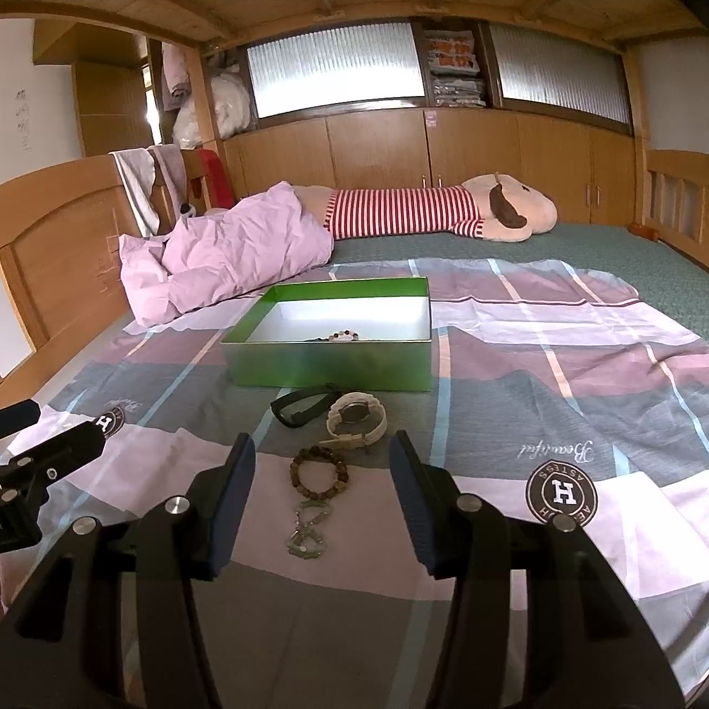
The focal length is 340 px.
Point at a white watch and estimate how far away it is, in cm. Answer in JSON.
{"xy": [352, 407], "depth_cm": 36.7}
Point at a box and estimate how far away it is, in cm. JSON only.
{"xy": [268, 350], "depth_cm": 41.8}
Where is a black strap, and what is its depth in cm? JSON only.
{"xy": [298, 419], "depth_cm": 38.8}
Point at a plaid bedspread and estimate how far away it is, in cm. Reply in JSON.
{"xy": [552, 362], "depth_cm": 39.2}
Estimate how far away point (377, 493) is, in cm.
29.1
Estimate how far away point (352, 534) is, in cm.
25.8
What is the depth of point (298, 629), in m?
0.189
